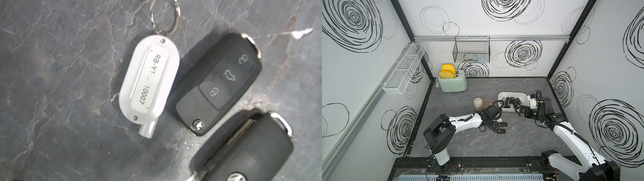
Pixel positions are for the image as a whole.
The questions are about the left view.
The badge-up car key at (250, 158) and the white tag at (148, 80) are 78 mm apart.
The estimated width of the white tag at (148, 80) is 30 mm.
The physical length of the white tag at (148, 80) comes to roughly 55 mm.
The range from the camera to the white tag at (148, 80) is 122 mm.
